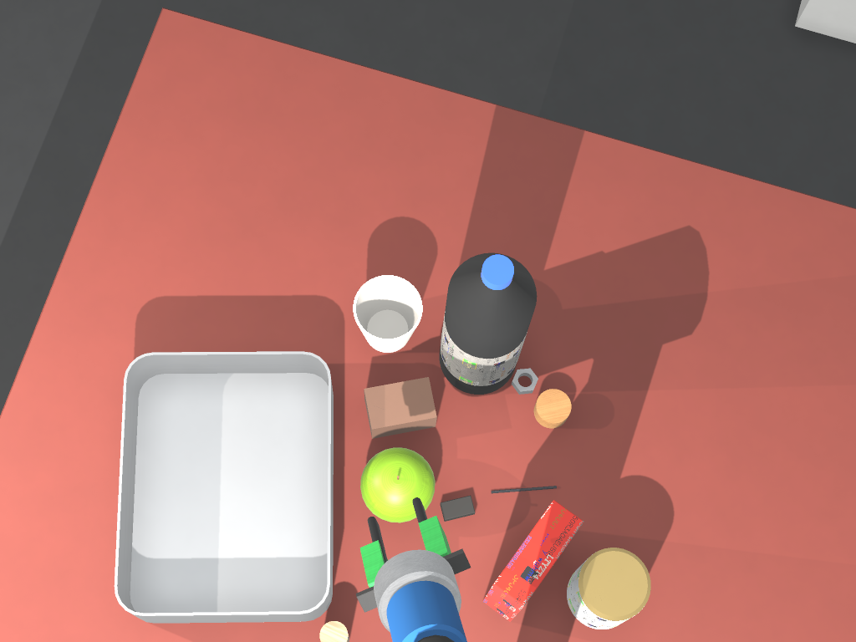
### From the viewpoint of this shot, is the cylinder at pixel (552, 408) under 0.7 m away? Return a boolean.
False

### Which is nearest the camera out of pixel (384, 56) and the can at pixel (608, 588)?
The can at pixel (608, 588).

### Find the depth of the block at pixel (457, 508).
1.62 m.

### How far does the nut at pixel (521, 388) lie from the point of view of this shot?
1.66 m.

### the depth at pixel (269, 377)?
1.67 m.

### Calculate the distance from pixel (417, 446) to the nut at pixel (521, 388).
0.13 m.

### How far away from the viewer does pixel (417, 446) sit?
1.65 m.

